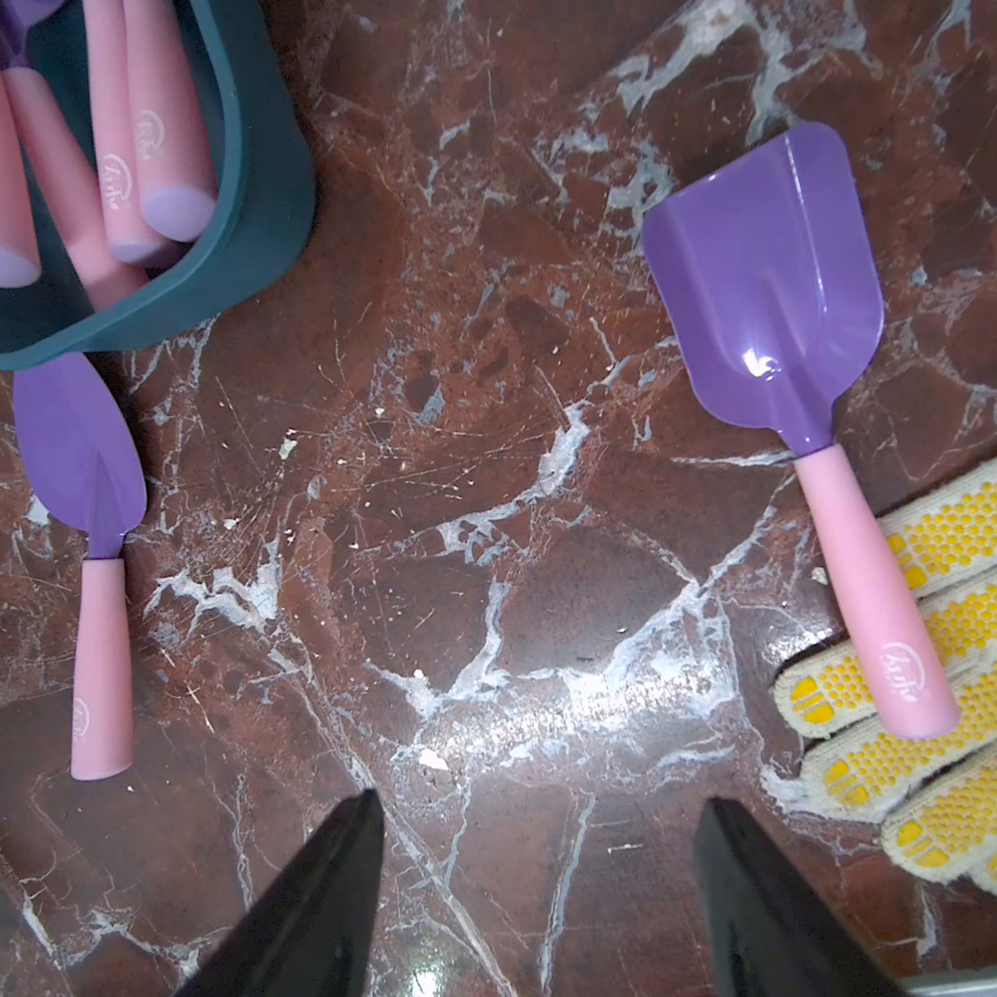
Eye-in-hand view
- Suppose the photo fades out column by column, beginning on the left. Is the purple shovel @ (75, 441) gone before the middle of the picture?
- yes
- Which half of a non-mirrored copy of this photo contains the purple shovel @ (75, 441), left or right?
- left
